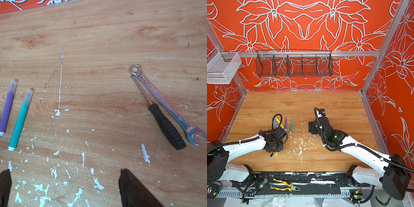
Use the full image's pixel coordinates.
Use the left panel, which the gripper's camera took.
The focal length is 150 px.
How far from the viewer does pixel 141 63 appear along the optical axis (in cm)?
33.5

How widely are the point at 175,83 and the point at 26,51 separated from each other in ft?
1.23

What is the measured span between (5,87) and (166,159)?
1.250 ft

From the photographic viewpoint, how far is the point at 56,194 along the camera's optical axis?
246mm

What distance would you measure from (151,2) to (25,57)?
362mm

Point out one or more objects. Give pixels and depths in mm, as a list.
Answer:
- dark-handled screwdriver (163,121): 270 mm
- combination wrench (166,103): 295 mm

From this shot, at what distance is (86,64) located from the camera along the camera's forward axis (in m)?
0.34

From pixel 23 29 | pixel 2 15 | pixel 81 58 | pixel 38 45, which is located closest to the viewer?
pixel 81 58

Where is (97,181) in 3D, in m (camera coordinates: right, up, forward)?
(-0.014, -0.119, 0.253)

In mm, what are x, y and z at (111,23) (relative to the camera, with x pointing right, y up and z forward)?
(19, 199, 389)

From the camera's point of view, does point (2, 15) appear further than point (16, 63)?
Yes

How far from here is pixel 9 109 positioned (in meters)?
0.31

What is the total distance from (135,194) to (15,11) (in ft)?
2.11

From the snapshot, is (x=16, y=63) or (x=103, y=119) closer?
(x=103, y=119)

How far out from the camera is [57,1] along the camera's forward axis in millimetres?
475

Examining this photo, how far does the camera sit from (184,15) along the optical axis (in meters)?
0.38

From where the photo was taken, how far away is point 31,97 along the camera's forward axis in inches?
12.54

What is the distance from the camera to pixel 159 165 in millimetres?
261
